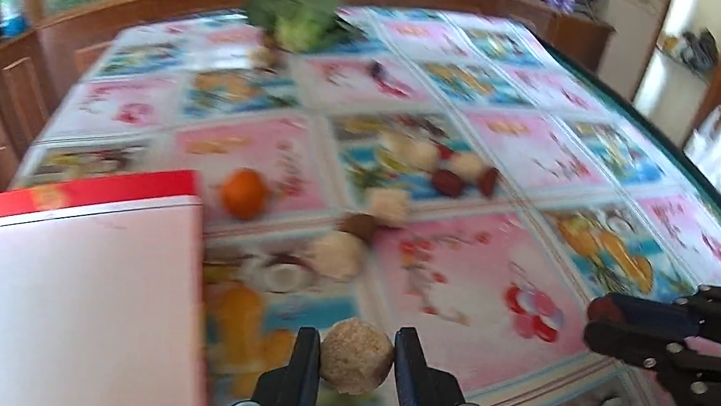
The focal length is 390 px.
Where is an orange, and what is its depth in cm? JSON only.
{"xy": [245, 193], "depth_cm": 24.0}
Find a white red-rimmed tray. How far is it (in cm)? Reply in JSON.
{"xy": [42, 327], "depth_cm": 16.9}
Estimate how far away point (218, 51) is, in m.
0.47
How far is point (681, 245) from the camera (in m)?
0.28
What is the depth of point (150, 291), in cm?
20.3
